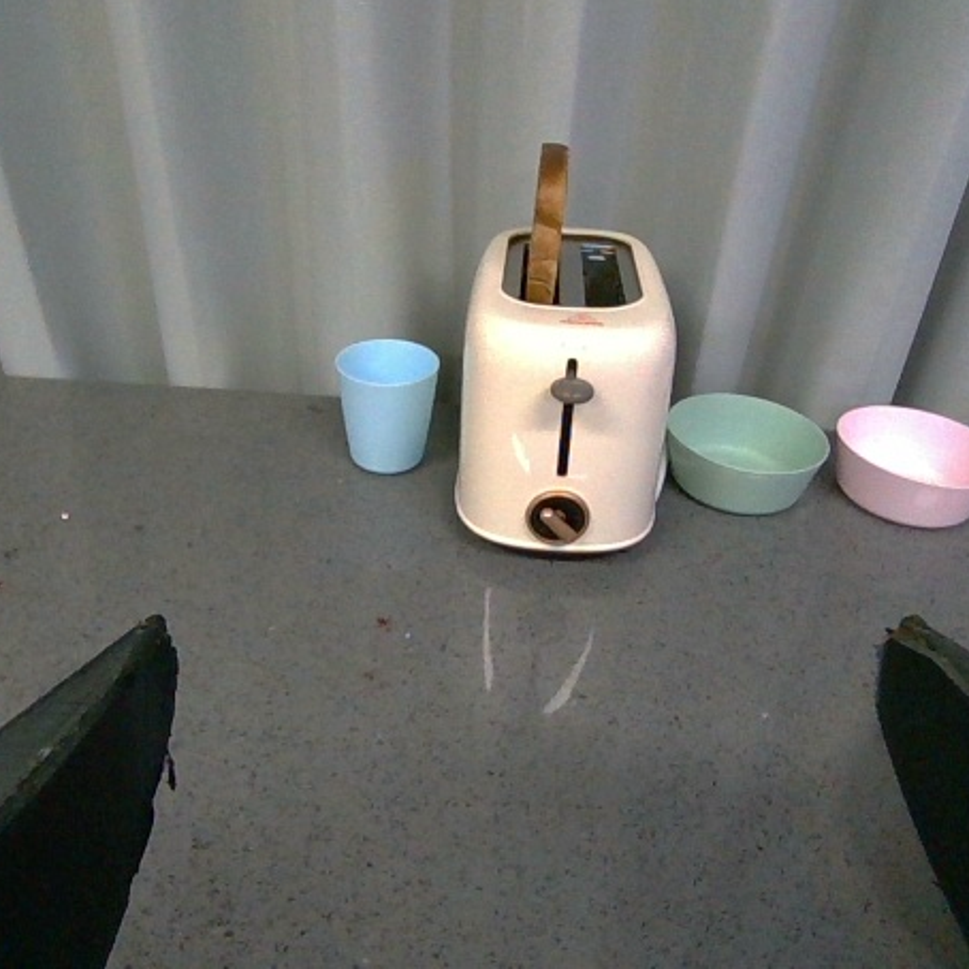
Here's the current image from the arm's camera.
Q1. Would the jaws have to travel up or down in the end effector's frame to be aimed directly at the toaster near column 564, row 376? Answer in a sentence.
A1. To aim directly at the toaster near column 564, row 376, the end effector must shift, in its own frame, down.

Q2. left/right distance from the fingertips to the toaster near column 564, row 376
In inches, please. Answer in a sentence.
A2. Laterally, the toaster near column 564, row 376 lies away from the gripper tips by 2.3 inches to the right.

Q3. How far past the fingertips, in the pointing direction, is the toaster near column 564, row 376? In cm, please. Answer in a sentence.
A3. The remaining forward travel before the fingers are even with the toaster near column 564, row 376 is 37.4 centimetres.

